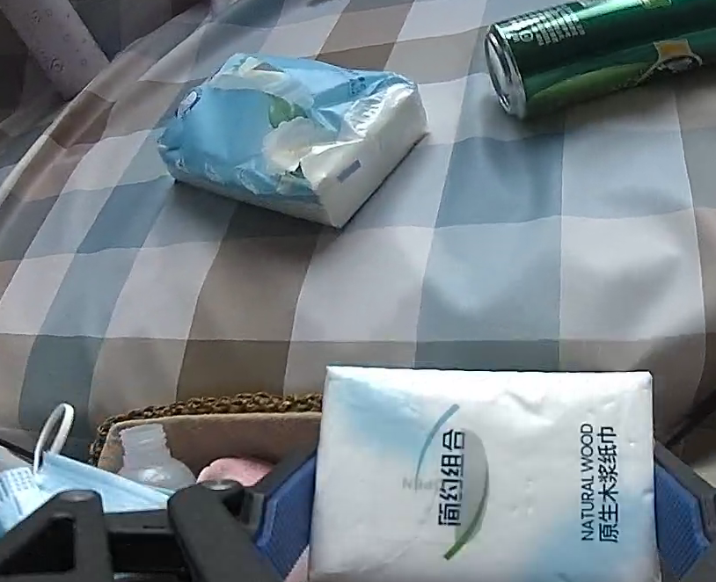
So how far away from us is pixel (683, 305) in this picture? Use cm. 24.8 centimeters
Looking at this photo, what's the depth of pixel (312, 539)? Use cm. 12.1 centimeters
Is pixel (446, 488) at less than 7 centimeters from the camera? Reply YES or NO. NO
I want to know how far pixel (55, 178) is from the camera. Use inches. 19.4 inches
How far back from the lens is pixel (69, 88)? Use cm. 61.5 centimeters
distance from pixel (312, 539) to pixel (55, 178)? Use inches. 18.2 inches
